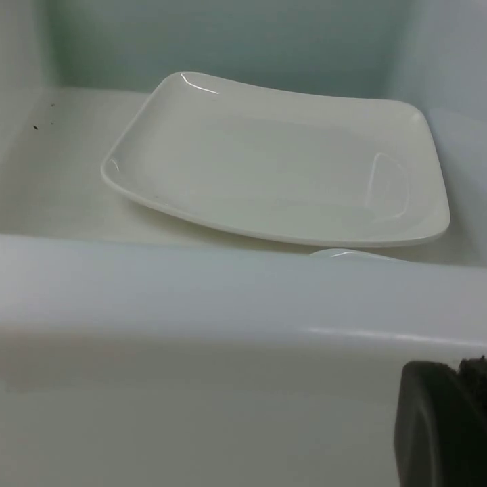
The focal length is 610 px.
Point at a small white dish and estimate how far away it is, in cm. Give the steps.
Location: (273, 164)
Edge pixels: (118, 140), (443, 186)
Span in pixels = sqrt((443 - 118)^2 + (186 - 140)^2) = 328 px
True span: about 24.6 cm
Distance = focal length * true span / span in pixels = 610 * 24.6 / 328 = 45.8 cm
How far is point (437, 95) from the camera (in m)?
0.493
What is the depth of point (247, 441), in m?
0.154
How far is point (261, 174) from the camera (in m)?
0.466
